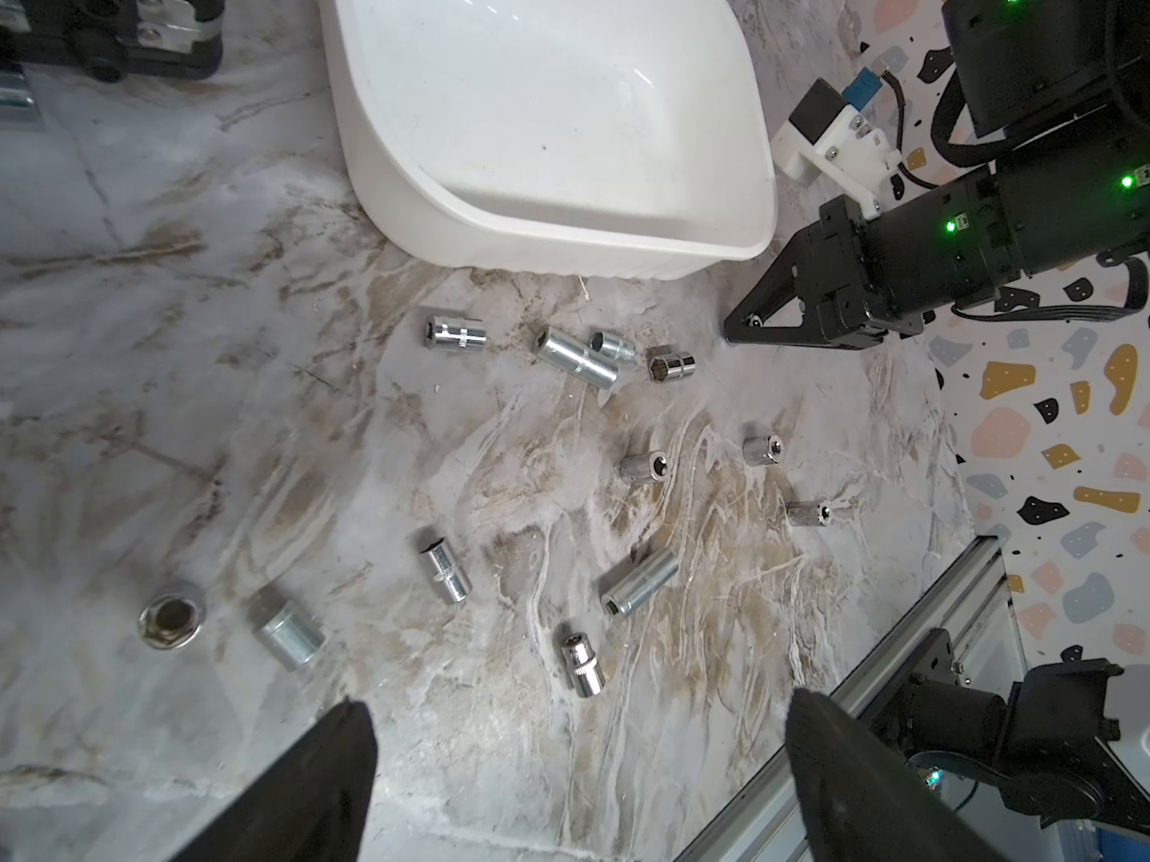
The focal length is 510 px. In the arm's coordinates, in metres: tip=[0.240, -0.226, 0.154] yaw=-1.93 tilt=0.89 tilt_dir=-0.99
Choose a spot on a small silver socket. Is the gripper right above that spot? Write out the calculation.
Small silver socket: at (763, 450)
Going straight down, the gripper lands at: (377, 631)
Gap right in the image ≈ 0.243 m
Gap up in the image ≈ 0.095 m
Image right, in the arm's axes = (cos(yaw), sin(yaw)) = (cos(-1.93), sin(-1.93)) = (-0.352, -0.936)
Image up, in the arm's axes = (-sin(yaw), cos(yaw)) = (0.936, -0.352)
Move = gap right * image right + gap up * image up = 0.243 * (-0.352, -0.936) + 0.095 * (0.936, -0.352) = (0.003, -0.261) m
New position = tip + move = (0.240, -0.226) + (0.003, -0.261) = (0.243, -0.487) m
Distance to move = sqrt(0.003^2 + (-0.261)^2) = 0.261 m
Lined up (within 0.02 m)? 0.261 >= 0.02, so no
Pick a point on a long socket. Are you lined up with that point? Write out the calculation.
Long socket: at (658, 569)
Going straight down, the gripper lands at: (377, 631)
Gap right in the image ≈ 0.144 m
Gap up in the image ≈ 0.021 m
Image right, in the arm's axes = (cos(yaw), sin(yaw)) = (cos(-1.93), sin(-1.93)) = (-0.352, -0.936)
Image up, in the arm's axes = (-sin(yaw), cos(yaw)) = (0.936, -0.352)
Move = gap right * image right + gap up * image up = 0.144 * (-0.352, -0.936) + 0.021 * (0.936, -0.352) = (-0.031, -0.142) m
New position = tip + move = (0.240, -0.226) + (-0.031, -0.142) = (0.209, -0.368) m
Distance to move = sqrt((-0.031)^2 + (-0.142)^2) = 0.145 m
Lined up (within 0.02 m)? 0.145 >= 0.02, so no
